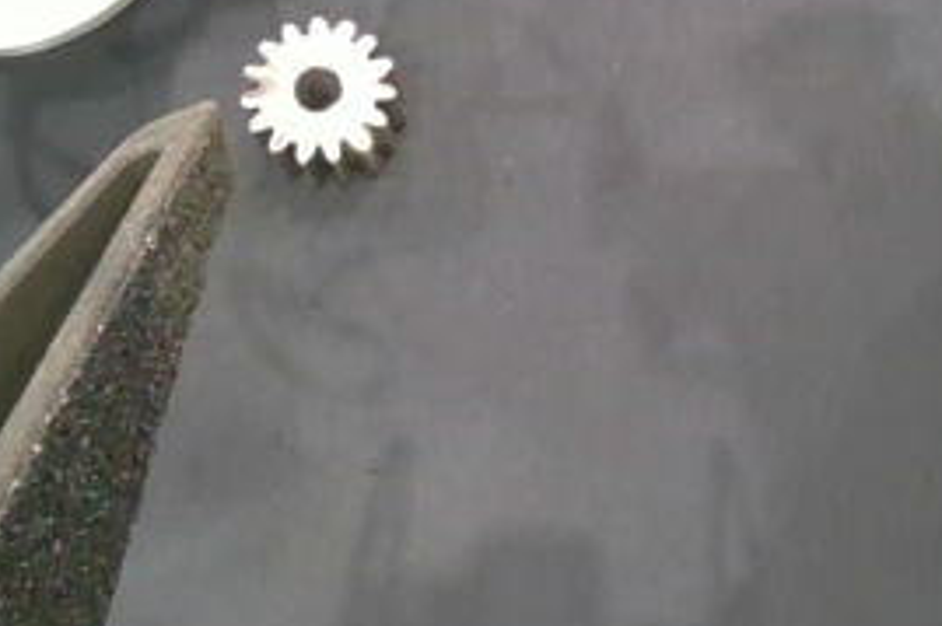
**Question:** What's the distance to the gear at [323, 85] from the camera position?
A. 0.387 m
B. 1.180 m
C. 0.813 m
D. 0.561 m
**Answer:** A. 0.387 m

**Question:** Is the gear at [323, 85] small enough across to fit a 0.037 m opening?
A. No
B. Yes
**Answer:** A. No

